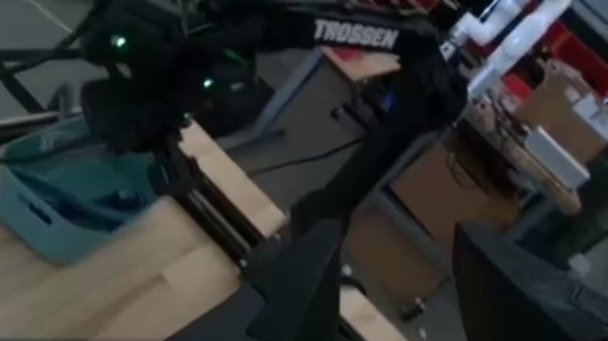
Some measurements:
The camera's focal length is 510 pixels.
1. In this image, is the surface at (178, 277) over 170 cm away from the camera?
No
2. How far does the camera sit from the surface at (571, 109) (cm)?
About 230.4 cm
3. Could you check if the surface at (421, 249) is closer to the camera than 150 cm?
No
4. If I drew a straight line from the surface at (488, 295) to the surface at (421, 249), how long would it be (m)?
About 2.397 m
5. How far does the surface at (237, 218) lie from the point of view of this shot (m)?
About 0.826 m
